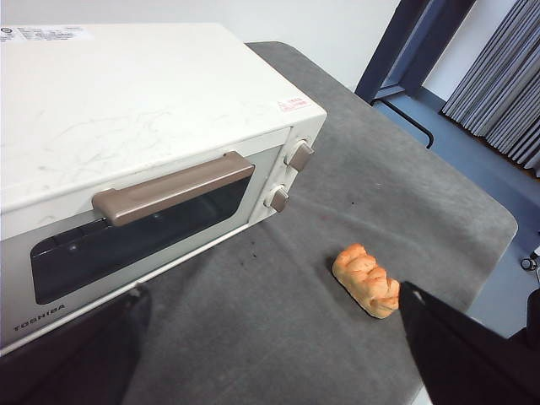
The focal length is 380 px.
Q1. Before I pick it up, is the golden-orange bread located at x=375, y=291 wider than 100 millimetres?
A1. no

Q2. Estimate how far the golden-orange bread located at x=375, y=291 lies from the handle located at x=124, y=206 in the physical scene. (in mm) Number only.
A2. 352

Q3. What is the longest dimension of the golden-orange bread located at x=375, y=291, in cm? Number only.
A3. 10.3

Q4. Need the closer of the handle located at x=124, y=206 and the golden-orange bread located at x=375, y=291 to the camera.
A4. handle

